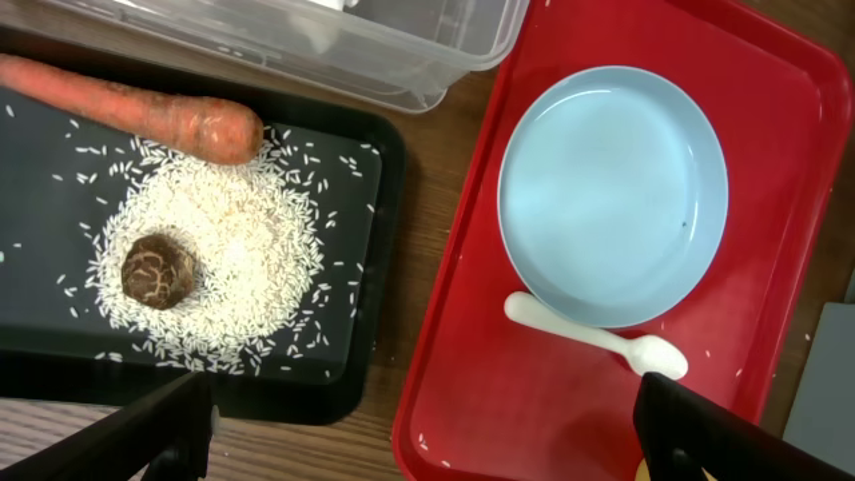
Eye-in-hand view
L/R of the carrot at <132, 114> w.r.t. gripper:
left
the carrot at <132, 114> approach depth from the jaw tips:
171 mm
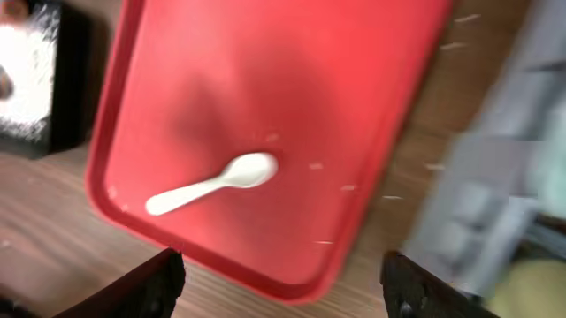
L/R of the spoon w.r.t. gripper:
left
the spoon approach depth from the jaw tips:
189 mm
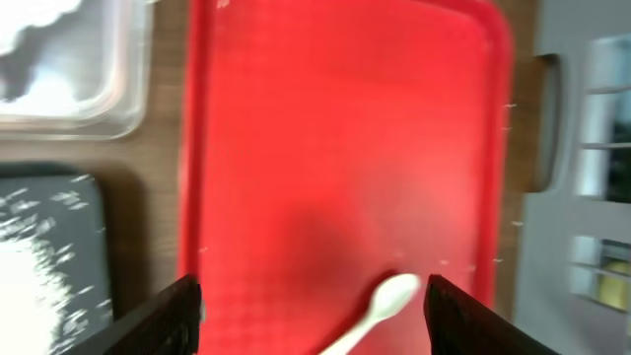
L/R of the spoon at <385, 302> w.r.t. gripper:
right
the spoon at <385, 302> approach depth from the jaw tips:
141 mm
